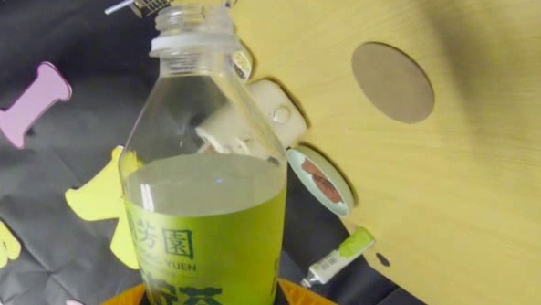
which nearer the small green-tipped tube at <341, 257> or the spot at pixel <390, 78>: the spot at pixel <390, 78>
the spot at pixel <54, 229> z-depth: 0.72 m
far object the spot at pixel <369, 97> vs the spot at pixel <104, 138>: the spot at pixel <104, 138>
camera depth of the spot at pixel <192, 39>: 0.09 m
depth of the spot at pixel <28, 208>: 0.70 m
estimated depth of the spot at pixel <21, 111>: 0.66 m
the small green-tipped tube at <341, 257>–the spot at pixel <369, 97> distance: 0.42 m
